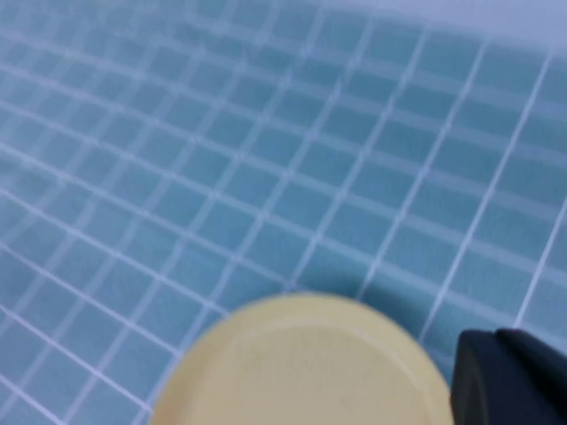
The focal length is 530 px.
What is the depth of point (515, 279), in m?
0.329
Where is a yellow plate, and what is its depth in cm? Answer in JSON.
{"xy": [298, 359], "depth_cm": 33.4}
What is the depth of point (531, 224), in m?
0.341
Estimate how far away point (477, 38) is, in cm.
41.4
